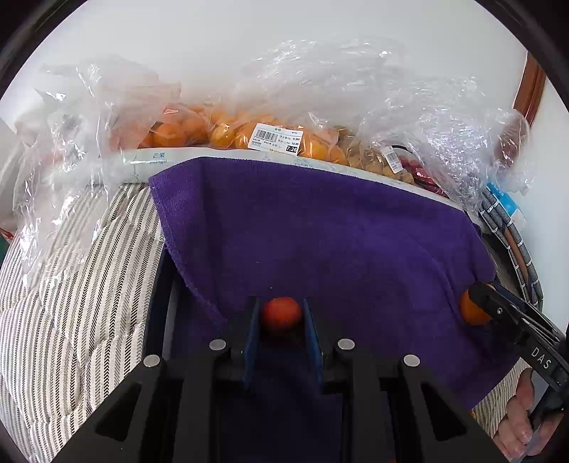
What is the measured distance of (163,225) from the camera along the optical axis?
4.38 inches

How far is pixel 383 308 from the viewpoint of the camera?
0.145 meters

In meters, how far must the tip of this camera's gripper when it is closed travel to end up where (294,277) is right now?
0.023

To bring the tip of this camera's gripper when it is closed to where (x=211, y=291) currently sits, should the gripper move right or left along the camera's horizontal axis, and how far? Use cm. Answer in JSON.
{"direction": "left", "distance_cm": 3.8}

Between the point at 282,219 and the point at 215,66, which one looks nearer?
the point at 282,219

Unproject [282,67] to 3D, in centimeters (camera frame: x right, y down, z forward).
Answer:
(0.2, -23.0, 21.0)

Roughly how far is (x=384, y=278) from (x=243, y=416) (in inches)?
5.59

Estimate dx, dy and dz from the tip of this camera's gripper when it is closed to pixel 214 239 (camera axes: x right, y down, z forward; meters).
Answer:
(-0.044, -0.040, 0.013)

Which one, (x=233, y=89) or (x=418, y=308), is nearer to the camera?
(x=418, y=308)

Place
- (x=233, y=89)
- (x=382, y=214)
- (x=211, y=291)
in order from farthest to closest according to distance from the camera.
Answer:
(x=233, y=89) > (x=382, y=214) > (x=211, y=291)

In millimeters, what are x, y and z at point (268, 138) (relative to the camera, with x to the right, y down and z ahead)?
(-14, -122, 224)

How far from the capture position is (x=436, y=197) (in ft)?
0.737

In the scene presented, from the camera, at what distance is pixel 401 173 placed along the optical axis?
24.7 centimetres

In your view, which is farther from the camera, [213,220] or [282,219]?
[282,219]

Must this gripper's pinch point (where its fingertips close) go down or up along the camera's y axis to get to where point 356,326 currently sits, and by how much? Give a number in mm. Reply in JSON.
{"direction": "down", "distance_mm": 18}

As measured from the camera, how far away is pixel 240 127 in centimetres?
22.7

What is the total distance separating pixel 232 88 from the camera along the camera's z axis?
22.4 centimetres

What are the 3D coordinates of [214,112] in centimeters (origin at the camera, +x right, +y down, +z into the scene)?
(-8.5, -17.2, 23.3)

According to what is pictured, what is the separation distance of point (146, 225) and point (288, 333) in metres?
0.137

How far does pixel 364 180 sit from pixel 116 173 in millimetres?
228

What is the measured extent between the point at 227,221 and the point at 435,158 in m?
0.295

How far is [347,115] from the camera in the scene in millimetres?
253

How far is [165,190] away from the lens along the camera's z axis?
0.127m

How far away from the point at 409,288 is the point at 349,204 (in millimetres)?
92

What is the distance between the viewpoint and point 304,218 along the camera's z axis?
17.9 cm

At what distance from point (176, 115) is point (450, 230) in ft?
1.214

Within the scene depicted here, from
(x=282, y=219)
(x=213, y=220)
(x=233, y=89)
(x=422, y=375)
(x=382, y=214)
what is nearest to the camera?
(x=422, y=375)
